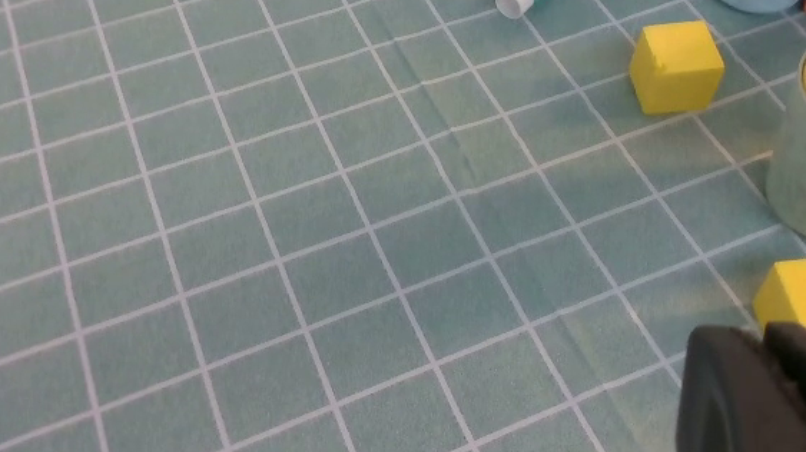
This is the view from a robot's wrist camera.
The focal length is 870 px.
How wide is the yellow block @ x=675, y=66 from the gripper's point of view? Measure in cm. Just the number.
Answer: 5.1
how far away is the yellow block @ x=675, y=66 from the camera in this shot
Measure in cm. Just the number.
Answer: 45.4
